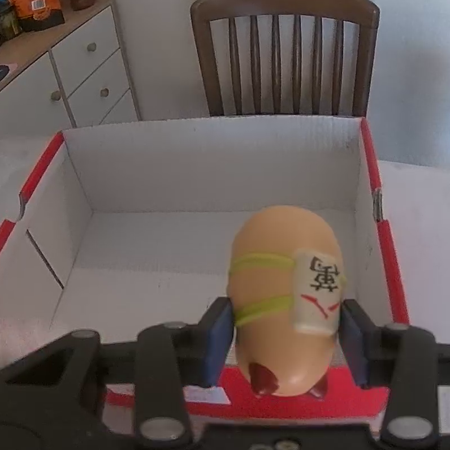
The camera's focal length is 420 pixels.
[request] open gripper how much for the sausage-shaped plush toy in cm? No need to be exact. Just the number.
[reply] 4
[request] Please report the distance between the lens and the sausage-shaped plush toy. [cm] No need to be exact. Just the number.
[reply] 14
